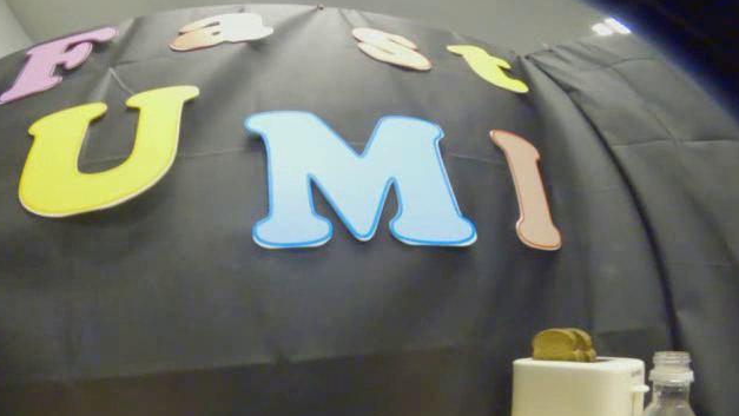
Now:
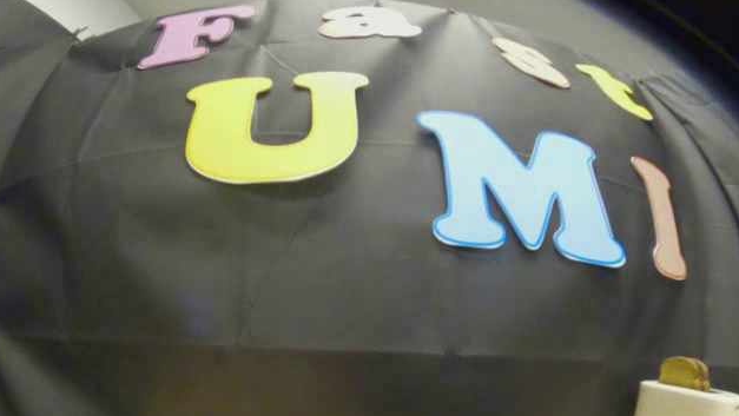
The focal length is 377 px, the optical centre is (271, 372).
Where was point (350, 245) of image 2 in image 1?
[168, 264]
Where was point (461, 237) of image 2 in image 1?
[282, 238]
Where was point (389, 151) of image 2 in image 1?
[215, 161]
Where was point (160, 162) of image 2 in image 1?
[0, 201]
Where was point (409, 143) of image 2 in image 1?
[237, 149]
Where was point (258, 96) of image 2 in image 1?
[91, 122]
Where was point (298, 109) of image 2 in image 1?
[126, 131]
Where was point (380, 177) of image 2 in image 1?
[204, 189]
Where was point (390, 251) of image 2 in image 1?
[209, 264]
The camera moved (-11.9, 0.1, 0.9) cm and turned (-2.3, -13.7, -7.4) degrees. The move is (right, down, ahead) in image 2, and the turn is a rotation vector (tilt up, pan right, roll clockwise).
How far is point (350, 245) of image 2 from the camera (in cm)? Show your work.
Same point in image 1: (168, 264)
Lens distortion: too large to triangulate
Depth by eye ≈ 53.5 cm
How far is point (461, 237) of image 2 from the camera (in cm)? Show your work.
Same point in image 1: (282, 238)
Lens distortion: too large to triangulate
Depth by eye ≈ 49.8 cm
